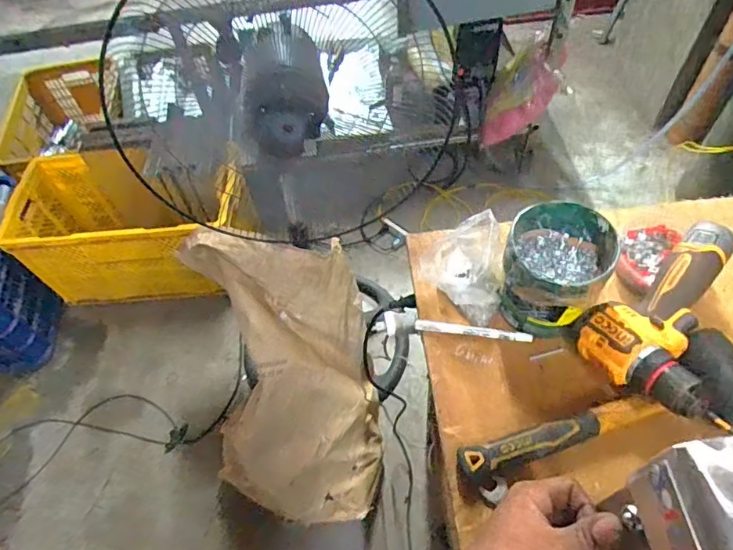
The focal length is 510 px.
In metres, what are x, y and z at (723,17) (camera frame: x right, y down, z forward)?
(1.035, -0.747, 1.486)

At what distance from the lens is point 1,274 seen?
1.357 metres

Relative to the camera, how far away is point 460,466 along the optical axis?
1.761 feet

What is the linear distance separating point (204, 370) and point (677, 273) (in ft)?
4.168

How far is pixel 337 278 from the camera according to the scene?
1027 millimetres

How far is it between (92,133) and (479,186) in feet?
4.065

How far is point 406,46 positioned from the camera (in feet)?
5.333

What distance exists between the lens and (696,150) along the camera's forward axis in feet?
5.019

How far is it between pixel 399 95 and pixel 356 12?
12.49 inches

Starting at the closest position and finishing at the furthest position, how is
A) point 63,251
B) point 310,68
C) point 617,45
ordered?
point 310,68 < point 63,251 < point 617,45

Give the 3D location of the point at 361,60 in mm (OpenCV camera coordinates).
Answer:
(-18, -768, 1836)

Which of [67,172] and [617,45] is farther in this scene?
[617,45]

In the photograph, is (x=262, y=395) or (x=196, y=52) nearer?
(x=262, y=395)

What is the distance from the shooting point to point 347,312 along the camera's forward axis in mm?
1105

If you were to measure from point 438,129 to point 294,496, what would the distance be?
3.897ft

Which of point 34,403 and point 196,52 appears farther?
point 196,52

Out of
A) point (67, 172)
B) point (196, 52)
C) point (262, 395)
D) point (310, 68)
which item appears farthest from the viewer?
point (196, 52)

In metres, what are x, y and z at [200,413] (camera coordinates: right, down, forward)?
(-0.465, 0.388, 1.437)

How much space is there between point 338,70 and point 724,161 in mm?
1240

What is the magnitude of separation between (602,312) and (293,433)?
0.750 metres

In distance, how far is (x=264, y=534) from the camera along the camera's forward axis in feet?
4.171

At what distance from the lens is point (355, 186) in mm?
1648

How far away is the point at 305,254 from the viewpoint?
39.56 inches
